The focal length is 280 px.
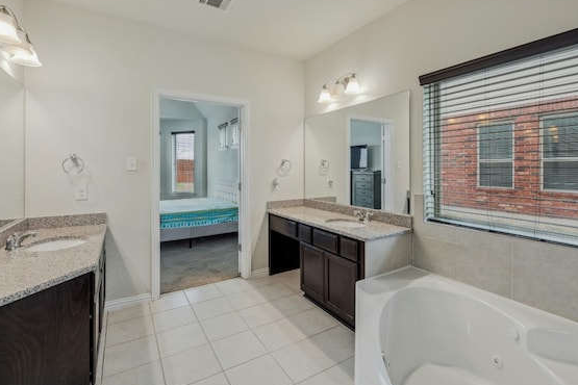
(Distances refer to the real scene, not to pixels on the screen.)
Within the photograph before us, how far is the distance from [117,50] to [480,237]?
3.30m

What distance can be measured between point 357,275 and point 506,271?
92 centimetres

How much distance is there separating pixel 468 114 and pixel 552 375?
1521mm

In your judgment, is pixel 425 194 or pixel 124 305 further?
pixel 124 305

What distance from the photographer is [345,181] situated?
10.0 ft

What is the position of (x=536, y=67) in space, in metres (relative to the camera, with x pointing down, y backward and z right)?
(-0.73, -1.61, 1.44)

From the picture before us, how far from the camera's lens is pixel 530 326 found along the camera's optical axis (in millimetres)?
1474

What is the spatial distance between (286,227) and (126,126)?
5.98 feet

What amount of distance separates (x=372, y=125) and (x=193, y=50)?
6.48 feet

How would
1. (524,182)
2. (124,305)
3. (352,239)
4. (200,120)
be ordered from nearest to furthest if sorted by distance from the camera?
1. (524,182)
2. (352,239)
3. (124,305)
4. (200,120)

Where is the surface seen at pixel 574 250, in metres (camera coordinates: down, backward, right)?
(0.30, -1.50, 1.50)

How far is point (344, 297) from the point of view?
2.29 metres

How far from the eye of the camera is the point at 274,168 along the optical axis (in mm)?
3397

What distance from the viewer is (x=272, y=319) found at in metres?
2.43

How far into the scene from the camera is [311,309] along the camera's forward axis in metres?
2.61

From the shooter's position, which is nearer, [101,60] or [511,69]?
[511,69]

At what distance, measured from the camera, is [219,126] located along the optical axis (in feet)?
18.7

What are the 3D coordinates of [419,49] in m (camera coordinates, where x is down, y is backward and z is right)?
(-1.15, -2.21, 1.04)

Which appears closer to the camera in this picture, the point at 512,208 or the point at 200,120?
the point at 512,208

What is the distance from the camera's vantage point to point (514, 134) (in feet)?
5.65

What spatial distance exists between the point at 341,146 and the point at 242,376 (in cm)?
230

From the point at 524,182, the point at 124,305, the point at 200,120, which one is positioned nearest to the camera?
the point at 524,182

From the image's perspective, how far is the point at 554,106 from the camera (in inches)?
61.3
